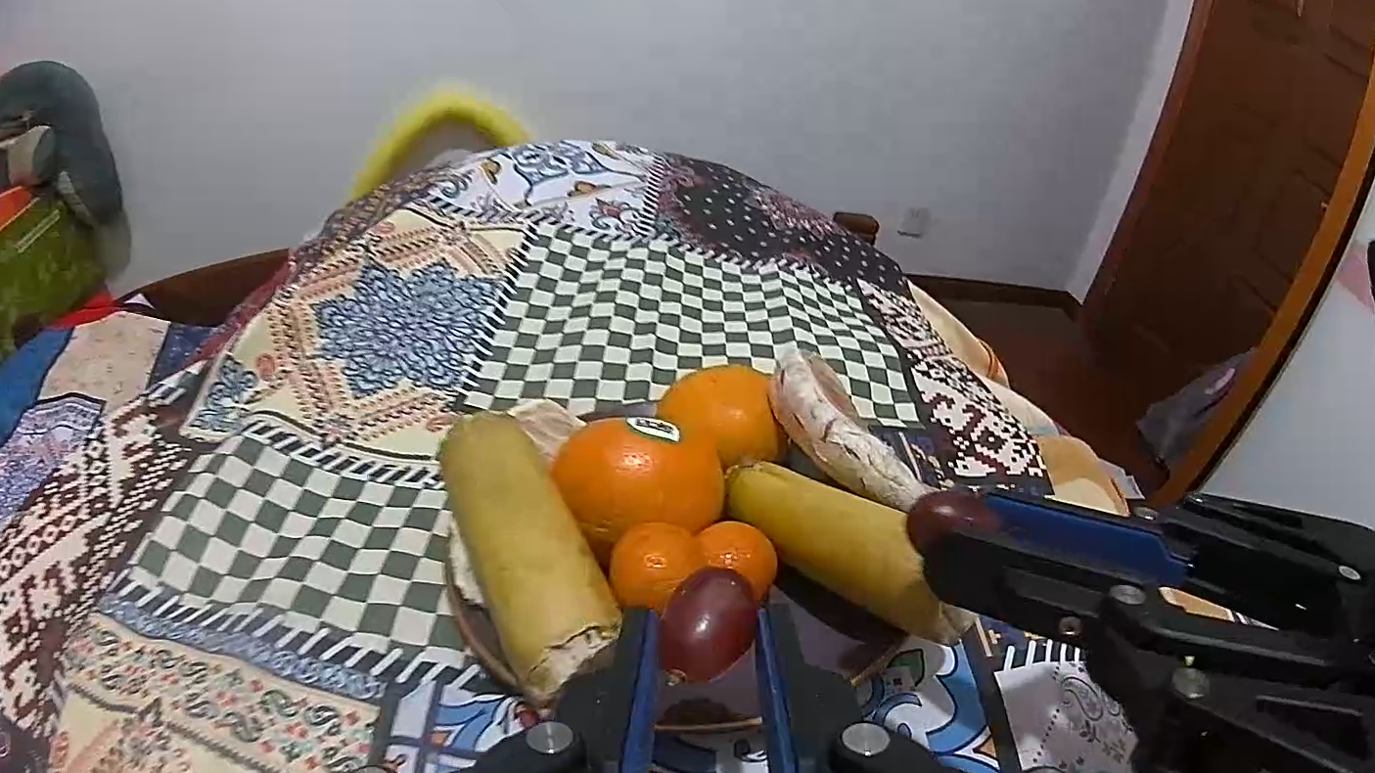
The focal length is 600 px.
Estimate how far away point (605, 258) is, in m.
0.42
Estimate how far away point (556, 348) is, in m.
0.35
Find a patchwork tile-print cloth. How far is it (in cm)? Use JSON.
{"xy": [212, 619], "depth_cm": 16.8}
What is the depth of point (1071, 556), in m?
0.11
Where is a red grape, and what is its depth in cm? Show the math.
Position in the image: (712, 615)
Opposite edges: (706, 681), (711, 567)
Apparent size = sqrt((711 - 706)**2 + (681 - 567)**2) = 114 px
Physical size ~ 2.4 cm
Distance from the camera = focal length * physical size / apparent size = 600 * 2.4 / 114 = 12.6 cm
